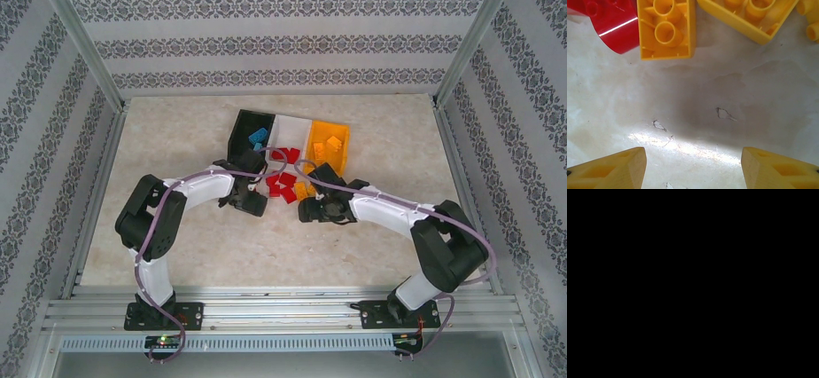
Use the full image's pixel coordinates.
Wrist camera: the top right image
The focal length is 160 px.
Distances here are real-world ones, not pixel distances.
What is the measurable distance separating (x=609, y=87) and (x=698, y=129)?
3.19 inches

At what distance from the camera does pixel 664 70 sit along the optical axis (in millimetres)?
116

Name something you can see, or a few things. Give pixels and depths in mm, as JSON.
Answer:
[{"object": "upturned orange brick", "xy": [666, 29], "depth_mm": 96}, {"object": "table", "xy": [704, 110], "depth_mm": 115}]

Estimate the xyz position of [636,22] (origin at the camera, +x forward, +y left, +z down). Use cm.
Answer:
(9.9, 3.7, -4.7)

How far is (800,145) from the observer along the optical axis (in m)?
0.105

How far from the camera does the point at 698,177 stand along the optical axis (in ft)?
0.404

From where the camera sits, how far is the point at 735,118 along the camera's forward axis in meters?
0.111

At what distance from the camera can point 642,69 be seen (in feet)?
0.393

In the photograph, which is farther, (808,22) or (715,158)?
(715,158)

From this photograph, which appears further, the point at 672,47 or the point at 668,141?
the point at 668,141

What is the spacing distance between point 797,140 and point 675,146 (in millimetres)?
88

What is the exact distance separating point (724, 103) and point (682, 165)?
2.40 inches

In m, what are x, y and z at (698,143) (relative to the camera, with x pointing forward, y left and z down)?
(0.119, -0.004, 0.036)

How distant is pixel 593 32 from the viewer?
0.407 feet

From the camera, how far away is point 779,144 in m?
0.107

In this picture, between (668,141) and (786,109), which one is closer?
(786,109)

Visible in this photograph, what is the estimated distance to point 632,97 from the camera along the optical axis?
12.5 cm

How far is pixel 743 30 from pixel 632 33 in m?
0.072
